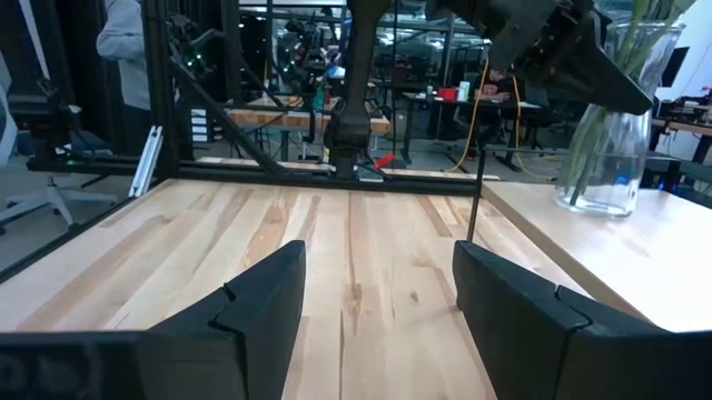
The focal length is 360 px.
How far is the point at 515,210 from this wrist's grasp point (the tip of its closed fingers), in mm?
217

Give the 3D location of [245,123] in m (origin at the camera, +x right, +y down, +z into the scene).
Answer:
(-0.510, -0.342, 1.696)

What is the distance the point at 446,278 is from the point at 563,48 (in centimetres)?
29.5

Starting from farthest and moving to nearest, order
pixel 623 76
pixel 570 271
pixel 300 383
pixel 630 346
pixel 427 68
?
pixel 427 68 → pixel 300 383 → pixel 623 76 → pixel 570 271 → pixel 630 346

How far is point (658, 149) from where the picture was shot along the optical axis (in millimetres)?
3216

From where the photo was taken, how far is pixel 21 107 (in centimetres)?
68.6

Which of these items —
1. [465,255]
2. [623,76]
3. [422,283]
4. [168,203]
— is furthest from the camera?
[168,203]

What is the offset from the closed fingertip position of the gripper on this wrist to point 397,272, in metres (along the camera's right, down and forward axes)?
(0.045, 0.079, 0.356)

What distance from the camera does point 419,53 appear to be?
14.192 ft

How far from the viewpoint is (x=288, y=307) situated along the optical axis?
0.09m

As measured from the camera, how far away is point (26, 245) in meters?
2.03

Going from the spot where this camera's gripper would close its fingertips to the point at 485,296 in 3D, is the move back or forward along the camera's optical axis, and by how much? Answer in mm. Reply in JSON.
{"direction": "back", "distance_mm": 21}

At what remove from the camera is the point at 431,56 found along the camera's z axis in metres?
4.33

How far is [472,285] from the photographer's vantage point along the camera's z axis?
94mm

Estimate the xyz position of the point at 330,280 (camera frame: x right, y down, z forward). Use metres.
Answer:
(-0.028, 0.101, 0.437)

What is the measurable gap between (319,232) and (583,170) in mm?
364

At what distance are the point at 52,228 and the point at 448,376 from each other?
8.966ft

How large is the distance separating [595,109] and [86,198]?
120.10 inches

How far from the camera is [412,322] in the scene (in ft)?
1.23

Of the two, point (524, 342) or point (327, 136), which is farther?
point (327, 136)

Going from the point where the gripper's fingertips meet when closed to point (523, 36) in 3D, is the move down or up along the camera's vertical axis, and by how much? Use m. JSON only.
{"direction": "up", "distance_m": 0.124}

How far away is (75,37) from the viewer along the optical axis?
302.8 cm

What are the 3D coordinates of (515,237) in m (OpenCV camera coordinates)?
(0.261, 0.065, 0.586)

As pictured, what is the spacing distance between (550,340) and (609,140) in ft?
0.90

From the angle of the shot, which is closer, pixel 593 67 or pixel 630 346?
pixel 630 346

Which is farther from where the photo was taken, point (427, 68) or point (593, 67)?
point (427, 68)

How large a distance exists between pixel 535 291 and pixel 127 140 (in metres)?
3.84
